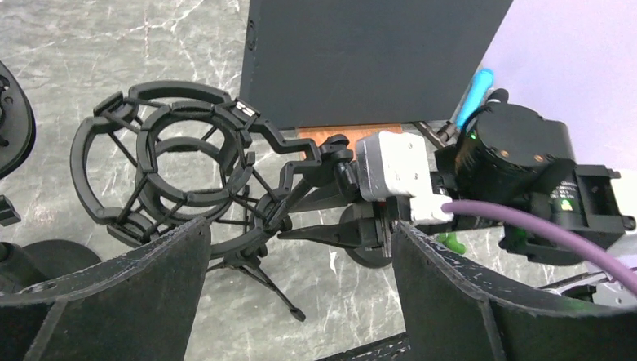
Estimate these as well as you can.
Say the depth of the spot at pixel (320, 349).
Approximately 45.6 cm.
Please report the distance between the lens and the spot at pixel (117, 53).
Approximately 52.6 cm.
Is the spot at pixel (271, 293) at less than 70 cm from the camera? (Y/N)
Y.
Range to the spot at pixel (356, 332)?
Approximately 48.5 cm.
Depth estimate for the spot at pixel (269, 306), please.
Approximately 45.4 cm.
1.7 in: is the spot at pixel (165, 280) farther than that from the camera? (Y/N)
Y.
